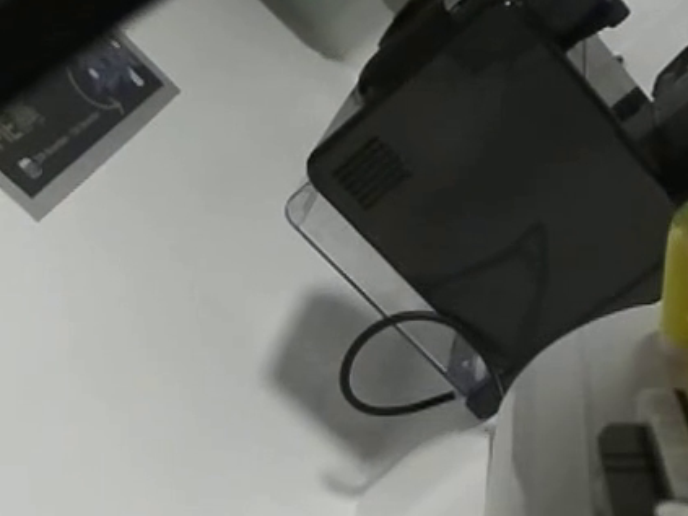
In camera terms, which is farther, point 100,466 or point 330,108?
point 330,108

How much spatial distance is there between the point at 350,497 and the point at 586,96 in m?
0.39

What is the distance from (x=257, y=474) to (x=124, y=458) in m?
0.12

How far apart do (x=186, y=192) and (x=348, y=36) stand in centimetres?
49.9

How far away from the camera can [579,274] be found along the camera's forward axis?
30.37 inches

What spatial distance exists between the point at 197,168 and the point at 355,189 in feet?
1.06

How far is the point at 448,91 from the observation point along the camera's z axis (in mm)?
728

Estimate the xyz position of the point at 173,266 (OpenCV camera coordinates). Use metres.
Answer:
(-0.134, 0.008, 0.938)

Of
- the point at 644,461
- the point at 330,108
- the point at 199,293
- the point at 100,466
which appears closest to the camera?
the point at 644,461

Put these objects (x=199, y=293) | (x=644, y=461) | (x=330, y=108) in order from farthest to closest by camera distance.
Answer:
1. (x=330, y=108)
2. (x=199, y=293)
3. (x=644, y=461)

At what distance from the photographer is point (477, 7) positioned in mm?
710

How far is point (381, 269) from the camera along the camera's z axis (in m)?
0.80

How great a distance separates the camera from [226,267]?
995mm

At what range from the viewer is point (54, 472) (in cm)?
71.5

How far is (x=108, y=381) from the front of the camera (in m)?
0.80

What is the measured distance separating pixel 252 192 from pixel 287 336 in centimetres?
17.2

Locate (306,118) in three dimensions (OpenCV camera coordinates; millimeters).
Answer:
(-37, -157, 1299)

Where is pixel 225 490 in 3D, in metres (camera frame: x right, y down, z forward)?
(-0.083, 0.168, 0.813)

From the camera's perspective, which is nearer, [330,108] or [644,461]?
[644,461]

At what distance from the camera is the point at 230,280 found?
984 millimetres

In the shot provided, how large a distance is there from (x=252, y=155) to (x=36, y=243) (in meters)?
0.35

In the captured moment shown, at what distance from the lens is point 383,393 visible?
2.950 feet
